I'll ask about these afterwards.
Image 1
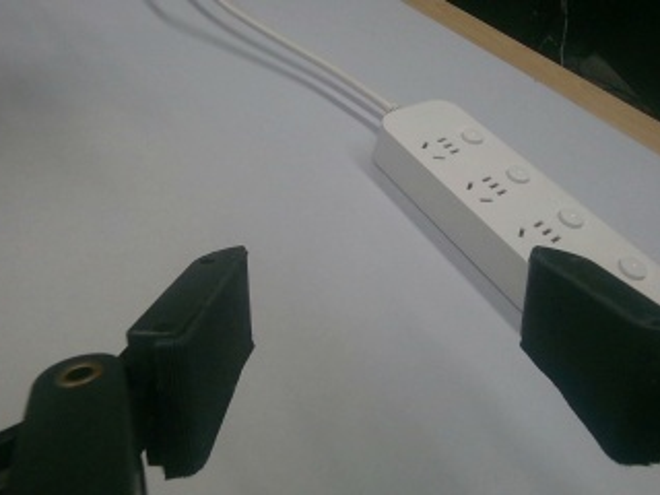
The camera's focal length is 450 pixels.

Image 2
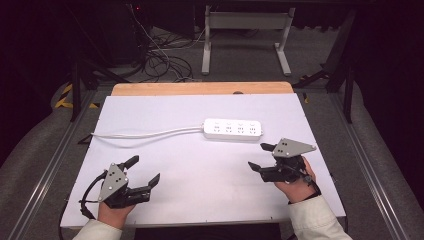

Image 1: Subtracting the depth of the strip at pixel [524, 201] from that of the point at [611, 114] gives 17.5cm.
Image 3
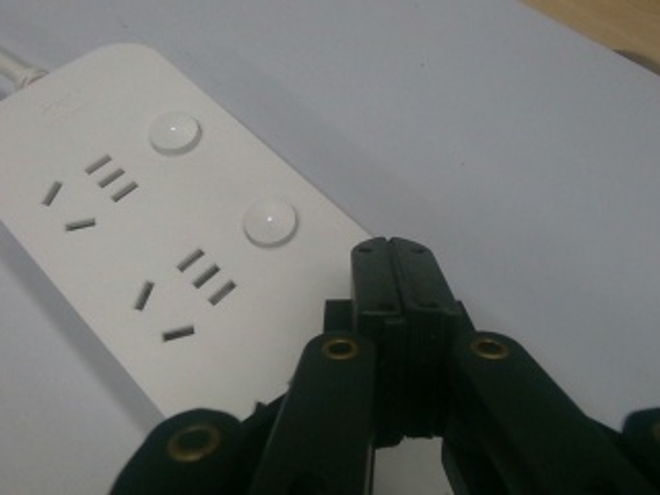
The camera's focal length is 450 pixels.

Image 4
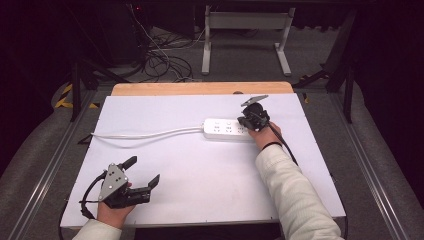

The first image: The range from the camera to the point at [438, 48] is 44.3cm.
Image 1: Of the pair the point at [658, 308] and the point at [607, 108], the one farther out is the point at [607, 108].
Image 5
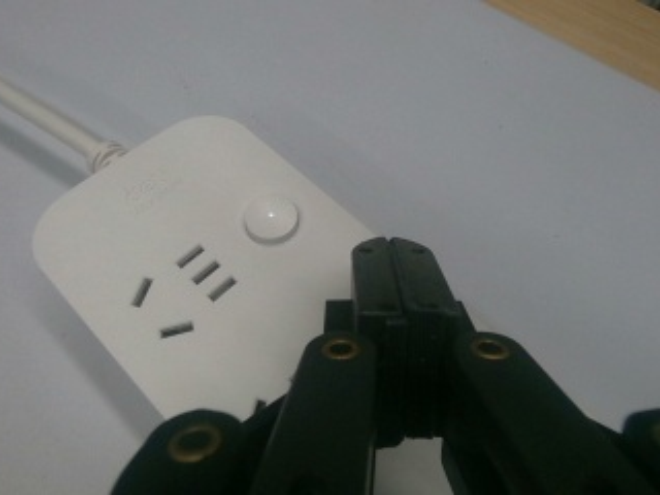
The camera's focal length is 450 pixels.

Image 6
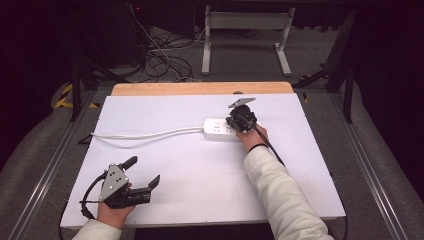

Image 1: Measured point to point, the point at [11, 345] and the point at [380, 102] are 26.8cm apart.
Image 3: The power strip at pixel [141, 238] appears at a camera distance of 11.9cm.
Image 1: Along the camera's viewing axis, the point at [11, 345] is 20.2cm out.
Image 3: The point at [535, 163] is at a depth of 17.4cm.
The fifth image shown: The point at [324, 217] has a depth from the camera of 12.2cm.
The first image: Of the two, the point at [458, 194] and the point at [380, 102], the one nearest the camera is the point at [458, 194].
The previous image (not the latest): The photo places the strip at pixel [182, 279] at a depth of 11.2cm.
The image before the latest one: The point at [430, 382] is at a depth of 7.3cm.
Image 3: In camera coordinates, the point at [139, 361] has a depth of 10.6cm.
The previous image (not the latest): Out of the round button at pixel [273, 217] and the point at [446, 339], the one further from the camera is the round button at pixel [273, 217].
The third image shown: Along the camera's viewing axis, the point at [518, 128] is 18.1cm out.
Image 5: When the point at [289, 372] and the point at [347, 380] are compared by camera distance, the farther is the point at [289, 372].
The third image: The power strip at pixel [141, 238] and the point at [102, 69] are 6.3cm apart.
